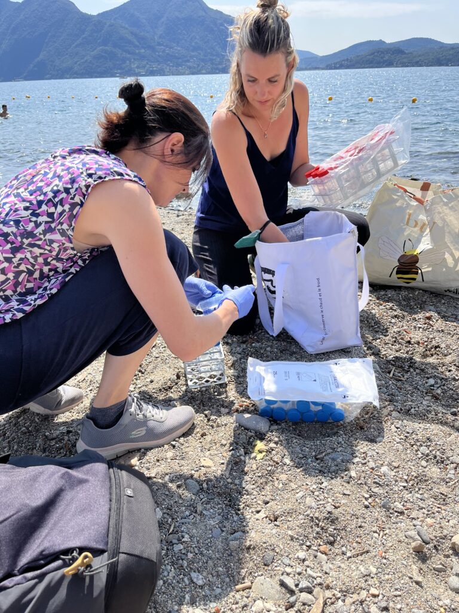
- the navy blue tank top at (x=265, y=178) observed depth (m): 2.13
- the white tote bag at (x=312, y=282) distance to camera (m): 1.91
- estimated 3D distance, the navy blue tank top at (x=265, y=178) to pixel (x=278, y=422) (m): 0.80
